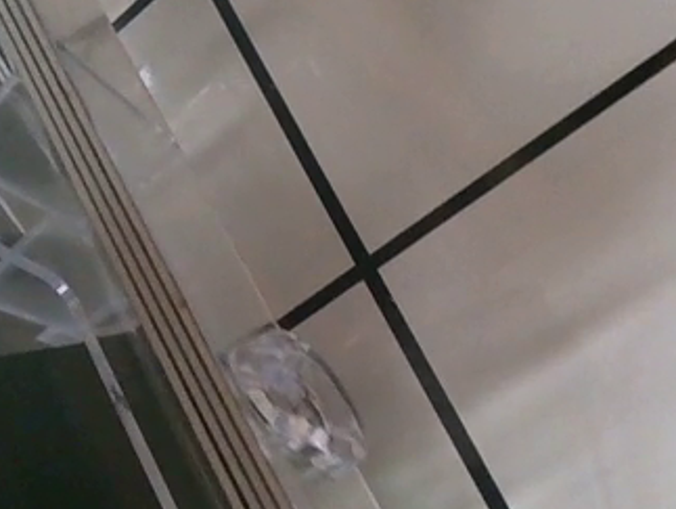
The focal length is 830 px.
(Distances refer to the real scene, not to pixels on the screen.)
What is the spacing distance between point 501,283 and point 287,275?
2.02 inches

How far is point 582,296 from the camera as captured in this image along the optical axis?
16.1 centimetres

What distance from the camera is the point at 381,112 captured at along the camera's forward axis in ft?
0.625

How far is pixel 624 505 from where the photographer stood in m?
0.150

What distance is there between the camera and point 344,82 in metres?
0.196

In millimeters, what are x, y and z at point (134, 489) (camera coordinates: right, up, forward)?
(-28, -32, 114)

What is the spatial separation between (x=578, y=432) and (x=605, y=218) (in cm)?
4.3

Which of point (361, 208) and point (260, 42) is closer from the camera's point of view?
point (361, 208)

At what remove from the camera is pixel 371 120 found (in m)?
0.191

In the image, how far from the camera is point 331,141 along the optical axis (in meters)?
0.195

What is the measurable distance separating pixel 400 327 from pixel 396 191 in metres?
0.030

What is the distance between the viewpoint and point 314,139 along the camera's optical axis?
7.76 inches

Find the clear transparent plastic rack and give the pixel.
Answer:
(181, 365)

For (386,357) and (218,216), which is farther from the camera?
(218,216)

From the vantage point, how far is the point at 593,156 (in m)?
0.166

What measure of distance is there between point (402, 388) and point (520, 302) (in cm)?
3.1

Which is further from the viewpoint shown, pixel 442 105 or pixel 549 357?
pixel 442 105

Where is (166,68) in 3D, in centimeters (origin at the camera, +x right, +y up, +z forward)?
(-4.4, 4.7, 22.2)
